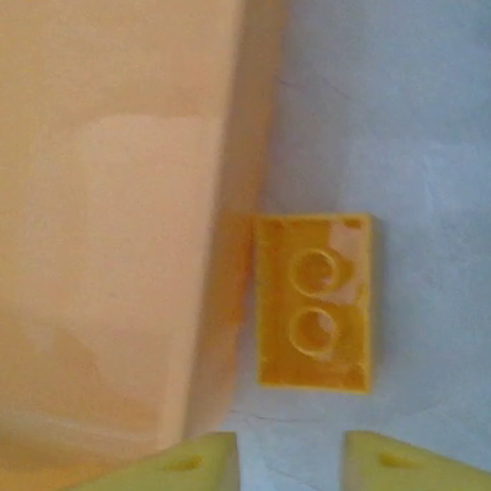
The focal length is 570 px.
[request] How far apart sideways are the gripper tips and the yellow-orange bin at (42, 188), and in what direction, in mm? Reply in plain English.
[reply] To be in line with the yellow-orange bin at (42, 188), the fingertips should slide 87 millimeters to the left.
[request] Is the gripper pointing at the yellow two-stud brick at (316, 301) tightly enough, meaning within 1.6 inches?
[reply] yes
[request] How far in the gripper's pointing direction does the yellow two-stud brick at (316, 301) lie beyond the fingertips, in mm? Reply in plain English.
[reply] Along the gripper's pointing direction, the yellow two-stud brick at (316, 301) lies ahead of the fingertips by 73 millimeters.
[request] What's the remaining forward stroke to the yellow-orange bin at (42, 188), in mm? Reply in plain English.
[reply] The gripper's remaining advance to be level with the yellow-orange bin at (42, 188) is 123 millimeters.
